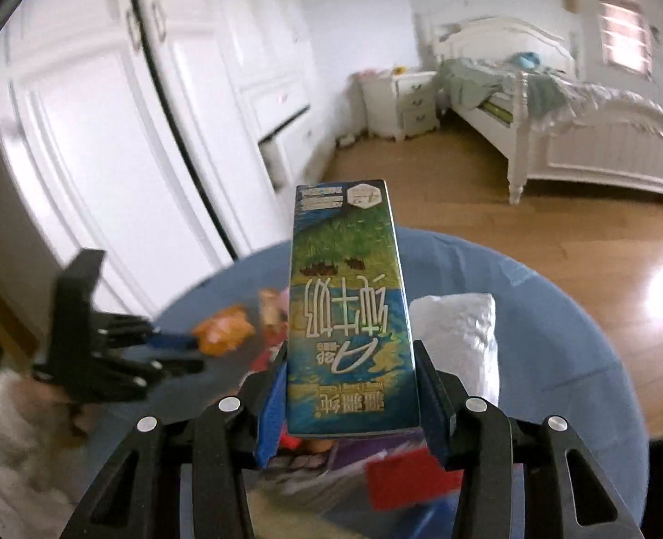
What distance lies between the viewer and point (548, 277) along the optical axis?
87.4cm

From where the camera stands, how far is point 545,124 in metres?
0.886

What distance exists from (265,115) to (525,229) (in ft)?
4.128

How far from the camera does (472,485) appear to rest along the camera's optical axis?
45 mm

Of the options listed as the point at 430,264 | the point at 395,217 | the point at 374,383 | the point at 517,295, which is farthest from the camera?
the point at 395,217

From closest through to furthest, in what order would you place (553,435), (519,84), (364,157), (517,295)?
(553,435)
(517,295)
(519,84)
(364,157)

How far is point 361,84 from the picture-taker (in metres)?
2.095

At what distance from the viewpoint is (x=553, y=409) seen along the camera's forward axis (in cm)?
15.0

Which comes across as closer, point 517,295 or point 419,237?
point 517,295

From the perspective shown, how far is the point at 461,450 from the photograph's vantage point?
0.195 ft

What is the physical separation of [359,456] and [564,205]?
5.392ft

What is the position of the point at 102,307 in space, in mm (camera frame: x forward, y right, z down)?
(409, -434, 65)

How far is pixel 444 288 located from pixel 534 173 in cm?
130.7

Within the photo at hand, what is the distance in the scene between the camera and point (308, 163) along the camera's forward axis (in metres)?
1.423

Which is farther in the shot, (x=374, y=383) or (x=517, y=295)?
(x=517, y=295)

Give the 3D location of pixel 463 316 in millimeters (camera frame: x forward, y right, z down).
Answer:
(184, 92, 32)

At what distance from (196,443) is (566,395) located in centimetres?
24.5

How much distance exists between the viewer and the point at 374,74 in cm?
198.2

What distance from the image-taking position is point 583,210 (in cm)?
107.8

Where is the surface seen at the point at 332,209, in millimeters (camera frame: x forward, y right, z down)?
(138, 0, -29)

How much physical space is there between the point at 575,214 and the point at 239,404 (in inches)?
65.79

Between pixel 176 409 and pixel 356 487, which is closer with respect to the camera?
pixel 356 487

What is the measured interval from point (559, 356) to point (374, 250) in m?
0.196
